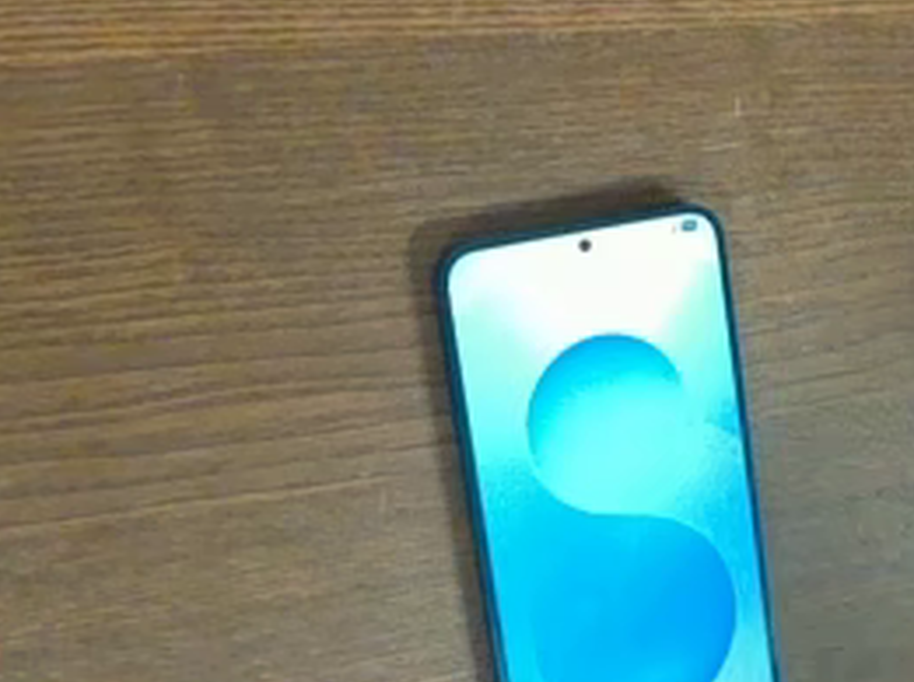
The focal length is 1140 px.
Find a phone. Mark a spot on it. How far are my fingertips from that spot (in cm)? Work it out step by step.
Where the fingertips would meet: pixel (498, 648), depth ≈ 9.5 cm
Phone: pixel (590, 309), depth ≈ 28.4 cm
Forward = object depth − fingertip depth = 28.4 − 9.5 = 18.9 cm
Right of the fingertips ≈ 2.1 cm
Down from the fingertips ≈ -1.8 cm
Straight-line distance = √(forward² + right² + down²) = √(18.9² + 2.1² + (-1.8)²) = 19.1 cm
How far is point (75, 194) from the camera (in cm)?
25.3
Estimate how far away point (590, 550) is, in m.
0.286
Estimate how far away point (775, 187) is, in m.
0.310
